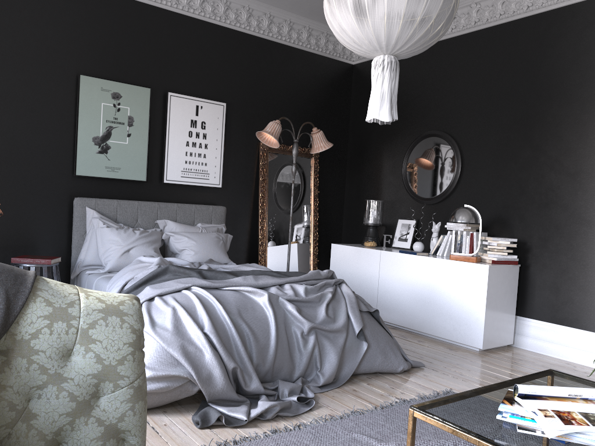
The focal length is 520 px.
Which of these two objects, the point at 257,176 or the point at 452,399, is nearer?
the point at 452,399

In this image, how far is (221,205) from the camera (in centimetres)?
655

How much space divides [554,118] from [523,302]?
1.93 meters

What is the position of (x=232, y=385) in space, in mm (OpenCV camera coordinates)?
(-422, 990, 3353)

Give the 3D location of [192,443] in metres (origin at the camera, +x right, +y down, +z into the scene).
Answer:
(-0.58, 1.15, 2.81)

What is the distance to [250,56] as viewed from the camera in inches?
262

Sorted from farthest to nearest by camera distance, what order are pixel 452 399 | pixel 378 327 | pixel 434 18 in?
pixel 378 327 → pixel 434 18 → pixel 452 399

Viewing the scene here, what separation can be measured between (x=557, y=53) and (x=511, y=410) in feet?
15.1

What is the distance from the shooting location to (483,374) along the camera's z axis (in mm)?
4427

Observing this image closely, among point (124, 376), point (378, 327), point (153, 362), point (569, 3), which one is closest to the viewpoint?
point (124, 376)

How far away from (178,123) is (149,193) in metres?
0.90

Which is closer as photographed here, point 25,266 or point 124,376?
point 124,376

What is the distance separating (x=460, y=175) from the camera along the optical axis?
20.1 feet

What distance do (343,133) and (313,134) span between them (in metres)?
1.30

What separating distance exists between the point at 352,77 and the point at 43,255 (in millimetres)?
4895

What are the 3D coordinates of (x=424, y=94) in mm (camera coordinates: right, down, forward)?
(1625, -1779, 6594)

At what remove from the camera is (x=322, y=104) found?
7398 millimetres

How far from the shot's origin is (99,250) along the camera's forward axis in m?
5.18

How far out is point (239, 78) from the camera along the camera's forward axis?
6.57 metres

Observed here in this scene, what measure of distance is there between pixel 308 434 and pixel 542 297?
134 inches

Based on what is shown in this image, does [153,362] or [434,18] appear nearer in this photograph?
[434,18]

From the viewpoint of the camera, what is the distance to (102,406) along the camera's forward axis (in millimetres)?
1733

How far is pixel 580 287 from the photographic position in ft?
16.4
